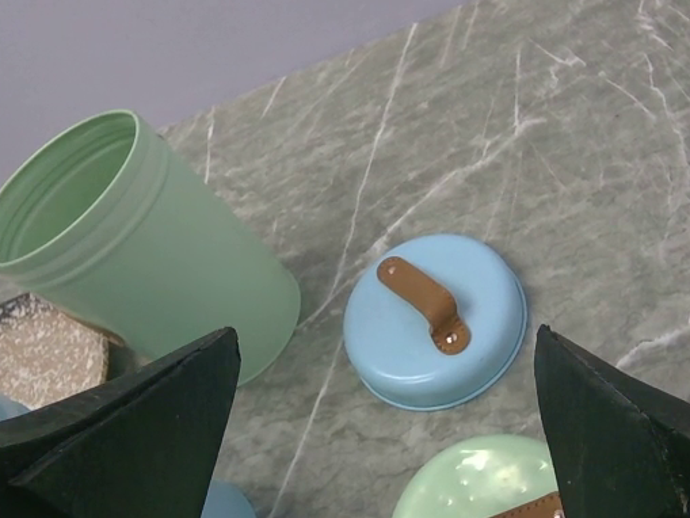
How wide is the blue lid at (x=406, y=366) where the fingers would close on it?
10.4 cm
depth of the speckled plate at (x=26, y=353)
45.9 cm
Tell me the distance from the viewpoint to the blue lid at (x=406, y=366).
28.9 cm
